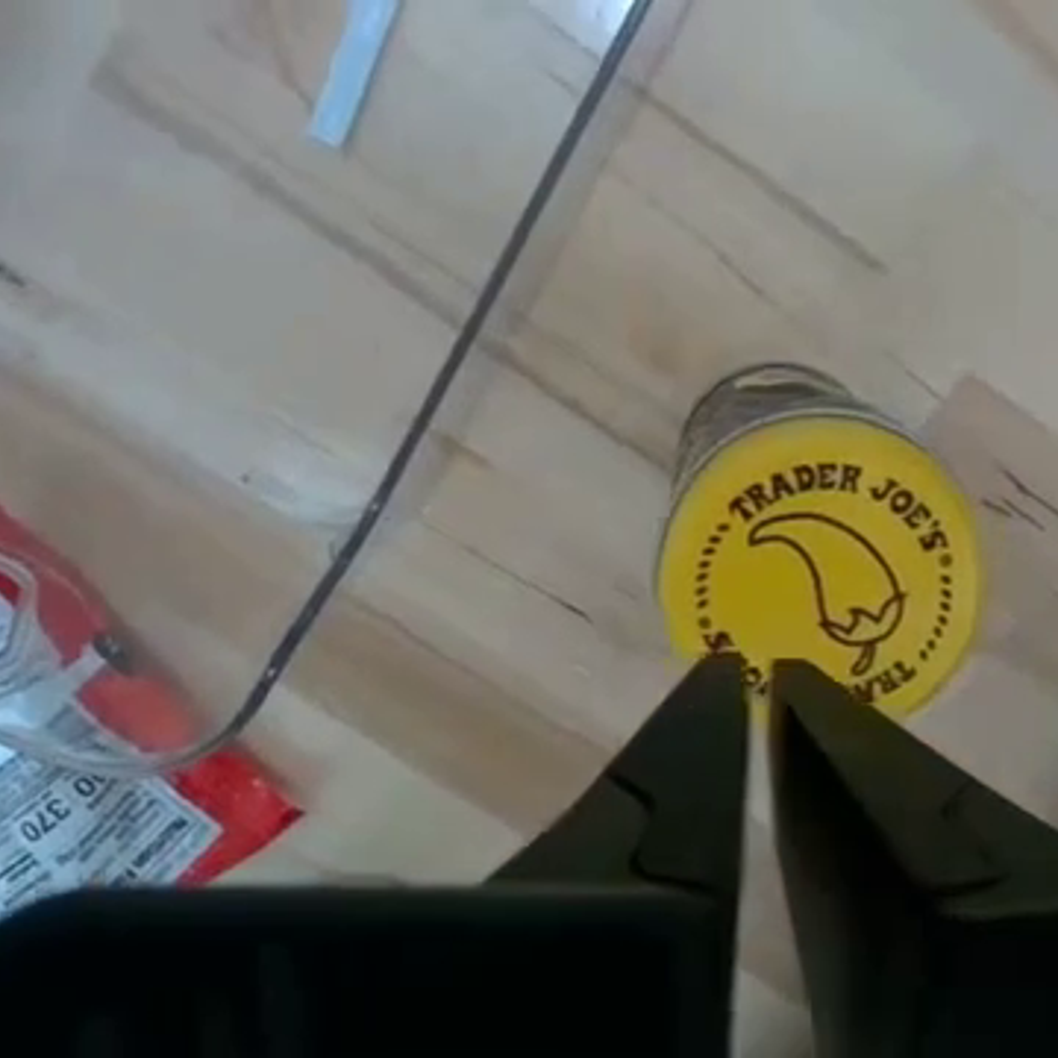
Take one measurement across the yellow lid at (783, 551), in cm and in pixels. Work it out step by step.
True size: about 4.7 cm
Opposite edges: (667, 531), (980, 585)
Size in the image = sqrt((980 - 667)^2 + (585 - 531)^2) = 318 px
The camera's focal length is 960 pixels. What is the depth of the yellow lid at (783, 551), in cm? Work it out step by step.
Distance = focal length * true size / size in the image = 960 * 4.7 / 318 = 14.2 cm
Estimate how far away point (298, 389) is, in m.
0.246
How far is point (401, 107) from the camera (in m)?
0.227
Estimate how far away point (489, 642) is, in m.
0.261
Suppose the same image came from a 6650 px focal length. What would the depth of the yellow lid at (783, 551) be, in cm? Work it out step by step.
Distance = focal length * true size / size in the image = 6650 * 4.7 / 318 = 98.3 cm
